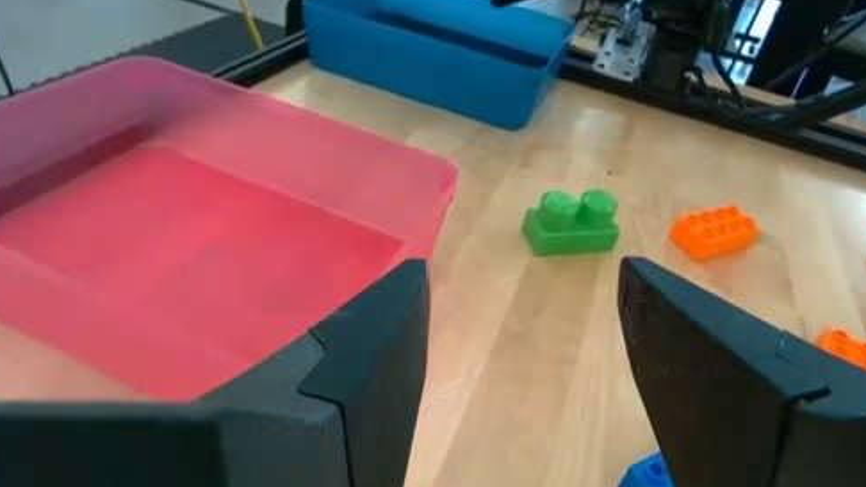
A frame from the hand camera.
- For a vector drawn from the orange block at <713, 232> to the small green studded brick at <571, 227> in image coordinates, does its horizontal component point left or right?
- Left
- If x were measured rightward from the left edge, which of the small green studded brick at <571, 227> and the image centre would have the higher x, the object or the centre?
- The object
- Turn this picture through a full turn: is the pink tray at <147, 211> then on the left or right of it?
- Left
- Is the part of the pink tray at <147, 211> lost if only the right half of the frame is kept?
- Yes
